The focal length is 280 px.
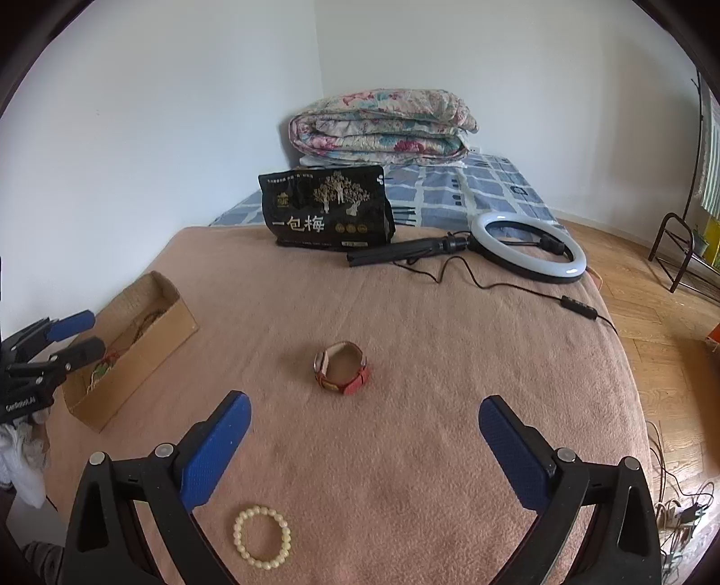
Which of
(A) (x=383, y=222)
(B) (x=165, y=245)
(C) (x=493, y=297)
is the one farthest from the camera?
(B) (x=165, y=245)

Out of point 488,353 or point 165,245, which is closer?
point 488,353

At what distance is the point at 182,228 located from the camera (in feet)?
2.094

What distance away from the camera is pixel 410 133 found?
35.45 inches

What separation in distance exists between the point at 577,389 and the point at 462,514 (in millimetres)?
201

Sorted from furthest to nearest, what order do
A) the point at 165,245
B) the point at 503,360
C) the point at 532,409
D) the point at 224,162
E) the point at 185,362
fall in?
1. the point at 224,162
2. the point at 165,245
3. the point at 185,362
4. the point at 503,360
5. the point at 532,409

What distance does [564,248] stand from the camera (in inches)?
18.14

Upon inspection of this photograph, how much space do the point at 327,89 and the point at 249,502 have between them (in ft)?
5.716

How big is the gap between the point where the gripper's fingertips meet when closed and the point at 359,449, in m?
0.142

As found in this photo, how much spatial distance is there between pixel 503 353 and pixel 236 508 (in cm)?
33.8

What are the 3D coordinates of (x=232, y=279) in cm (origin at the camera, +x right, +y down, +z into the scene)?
(-23.4, -6.0, 46.0)

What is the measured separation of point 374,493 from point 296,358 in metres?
0.181

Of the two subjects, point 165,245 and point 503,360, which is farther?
point 165,245

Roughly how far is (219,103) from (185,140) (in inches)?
7.91

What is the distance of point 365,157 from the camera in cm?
100.1

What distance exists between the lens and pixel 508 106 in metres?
1.000

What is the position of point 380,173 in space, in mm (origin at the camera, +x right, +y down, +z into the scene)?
(28, -211, 384)

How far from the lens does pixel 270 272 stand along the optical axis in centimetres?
46.4

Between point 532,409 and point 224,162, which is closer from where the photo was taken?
point 532,409

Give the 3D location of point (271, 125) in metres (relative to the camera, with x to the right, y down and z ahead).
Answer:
(-0.369, -0.763, 0.897)

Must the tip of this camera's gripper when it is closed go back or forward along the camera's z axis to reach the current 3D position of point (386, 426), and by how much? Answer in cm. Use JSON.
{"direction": "forward", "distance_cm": 12.4}

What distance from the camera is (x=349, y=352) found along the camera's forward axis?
12.52 inches

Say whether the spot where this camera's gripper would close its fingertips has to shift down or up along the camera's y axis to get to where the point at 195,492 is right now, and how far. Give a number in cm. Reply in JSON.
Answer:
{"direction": "down", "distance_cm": 1.7}

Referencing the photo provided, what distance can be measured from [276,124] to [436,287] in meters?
1.028

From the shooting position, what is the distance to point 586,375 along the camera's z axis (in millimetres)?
257

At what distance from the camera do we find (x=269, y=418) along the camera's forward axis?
10.46 inches

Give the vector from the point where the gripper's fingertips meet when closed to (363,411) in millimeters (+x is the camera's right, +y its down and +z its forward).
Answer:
(1, 64, 138)
